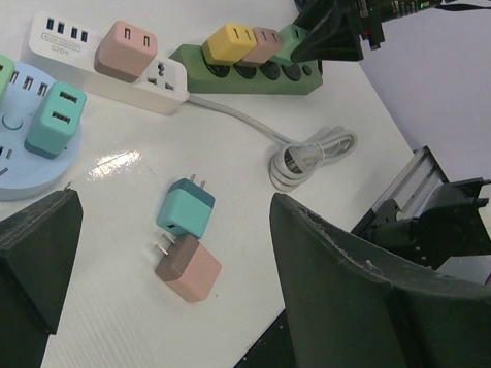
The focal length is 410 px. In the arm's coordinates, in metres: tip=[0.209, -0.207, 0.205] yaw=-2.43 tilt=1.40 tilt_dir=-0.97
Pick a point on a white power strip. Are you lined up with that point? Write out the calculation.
White power strip: pixel (62, 48)
Spot straight below the gripper: (34, 276)
Gap right in the image ≈ -0.019 m (measured in the arm's xy plane; from this camera angle, the point appears right of the landing spot)
Gap up in the image ≈ 0.184 m
Image right, in the arm's axes = (cos(yaw), sin(yaw)) = (cos(-2.43), sin(-2.43)) = (-0.757, -0.653)
Image up, in the arm's axes = (-sin(yaw), cos(yaw)) = (0.653, -0.757)
Move = gap right * image right + gap up * image up = -0.019 * (-0.757, -0.653) + 0.184 * (0.653, -0.757) = (0.135, -0.127) m
Goal = tip + move = (0.209, -0.207) + (0.135, -0.127) = (0.344, -0.334) m
Length of the move = sqrt(0.135^2 + (-0.127)^2) = 0.185 m
Lined up (within 0.02 m)? 0.185 >= 0.02, so no
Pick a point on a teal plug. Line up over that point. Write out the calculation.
Teal plug: pixel (186, 211)
Spot straight below the gripper: (34, 276)
Gap right in the image ≈ 0.115 m
Gap up in the image ≈ 0.066 m
Image right, in the arm's axes = (cos(yaw), sin(yaw)) = (cos(-2.43), sin(-2.43)) = (-0.757, -0.653)
Image up, in the arm's axes = (-sin(yaw), cos(yaw)) = (0.653, -0.757)
Move = gap right * image right + gap up * image up = 0.115 * (-0.757, -0.653) + 0.066 * (0.653, -0.757) = (-0.044, -0.125) m
Goal = tip + move = (0.209, -0.207) + (-0.044, -0.125) = (0.165, -0.332) m
Length of the move = sqrt((-0.044)^2 + (-0.125)^2) = 0.133 m
Lined up before moving (within 0.02 m)? 0.133 >= 0.02, so no
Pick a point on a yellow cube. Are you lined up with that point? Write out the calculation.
Yellow cube: pixel (225, 48)
Spot straight below the gripper: (34, 276)
Gap right in the image ≈ 0.136 m
Gap up in the image ≈ 0.237 m
Image right, in the arm's axes = (cos(yaw), sin(yaw)) = (cos(-2.43), sin(-2.43)) = (-0.757, -0.653)
Image up, in the arm's axes = (-sin(yaw), cos(yaw)) = (0.653, -0.757)
Move = gap right * image right + gap up * image up = 0.136 * (-0.757, -0.653) + 0.237 * (0.653, -0.757) = (0.052, -0.268) m
Goal = tip + move = (0.209, -0.207) + (0.052, -0.268) = (0.261, -0.475) m
Length of the move = sqrt(0.052^2 + (-0.268)^2) = 0.273 m
Lined up (within 0.02 m)? 0.273 >= 0.02, so no
